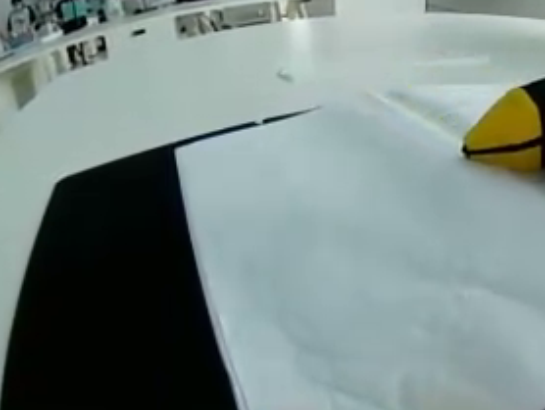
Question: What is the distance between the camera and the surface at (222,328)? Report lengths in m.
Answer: 0.164 m.

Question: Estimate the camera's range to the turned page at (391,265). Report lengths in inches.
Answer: 6.9 in.

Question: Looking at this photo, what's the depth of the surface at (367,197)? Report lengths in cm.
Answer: 22.6 cm.

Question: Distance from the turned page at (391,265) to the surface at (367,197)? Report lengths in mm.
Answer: 60 mm.

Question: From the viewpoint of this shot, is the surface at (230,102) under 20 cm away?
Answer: No.

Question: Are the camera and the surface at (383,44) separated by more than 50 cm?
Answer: Yes.

